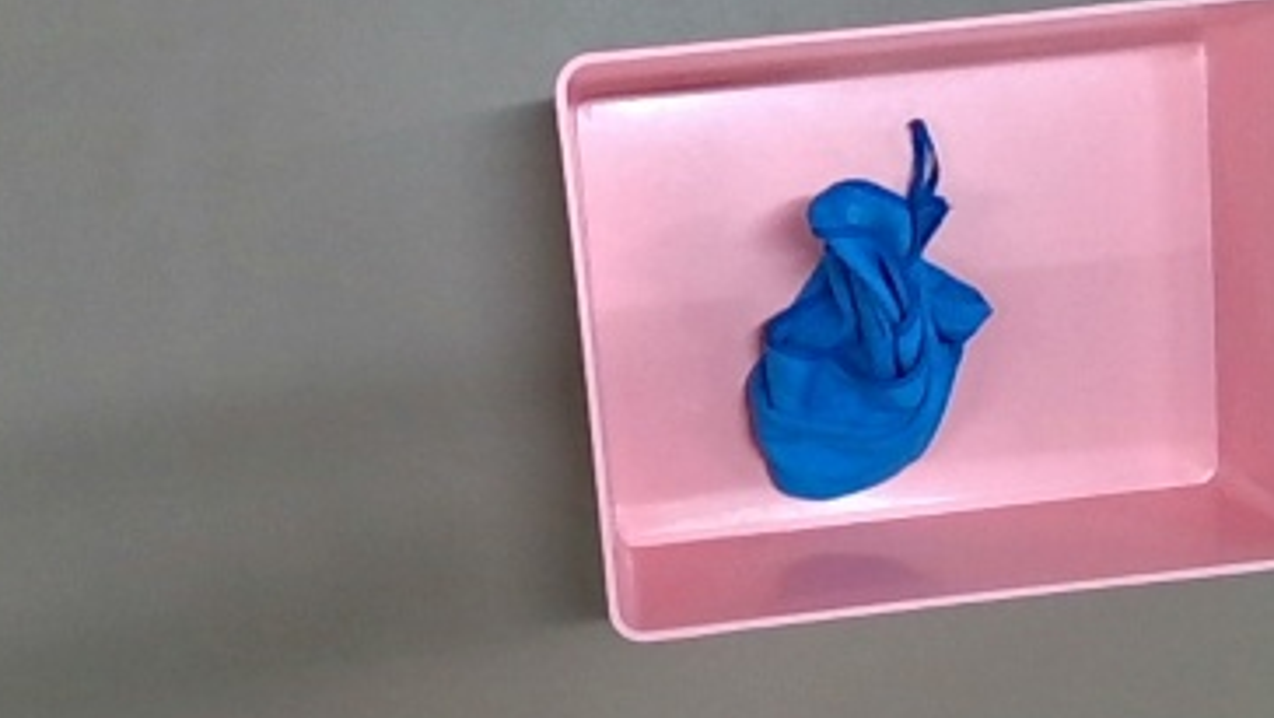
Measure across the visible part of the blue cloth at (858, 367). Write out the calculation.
Actual size ~ 16.9 cm
Edge pixels: (809, 499), (936, 162)
Size in pixels = sqrt((936 - 809)**2 + (499 - 162)**2) = 360 px
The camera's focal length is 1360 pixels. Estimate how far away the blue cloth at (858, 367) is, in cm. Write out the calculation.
Distance from the camera = focal length * actual size / size in pixels = 1360 * 16.9 / 360 = 63.8 cm
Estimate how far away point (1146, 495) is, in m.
0.66
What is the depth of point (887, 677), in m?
0.67
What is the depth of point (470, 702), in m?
0.67
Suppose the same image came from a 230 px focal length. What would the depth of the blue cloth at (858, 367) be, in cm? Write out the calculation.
Distance from the camera = focal length * actual size / size in pixels = 230 * 16.9 / 360 = 10.8 cm
